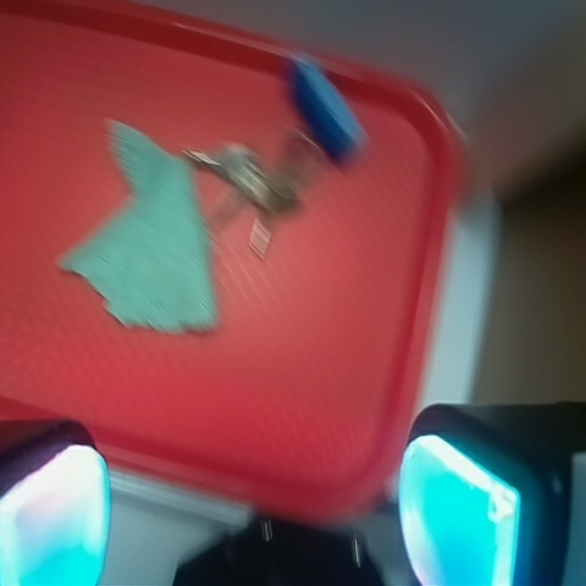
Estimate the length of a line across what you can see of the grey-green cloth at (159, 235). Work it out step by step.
Physical span ≈ 12.2 cm
Edges: (127, 324), (186, 164)
Span in pixels = √((186 - 127)² + (324 - 164)²) = 171 px
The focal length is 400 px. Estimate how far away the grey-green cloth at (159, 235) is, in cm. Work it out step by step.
Depth = focal length × physical span / span in pixels = 400 × 12.2 / 171 = 28.5 cm
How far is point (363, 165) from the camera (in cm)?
30.2
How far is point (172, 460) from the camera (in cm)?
26.4
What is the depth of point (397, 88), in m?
0.301
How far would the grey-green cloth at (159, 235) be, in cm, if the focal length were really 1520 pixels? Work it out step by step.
Depth = focal length × physical span / span in pixels = 1520 × 12.2 / 171 = 108.4 cm
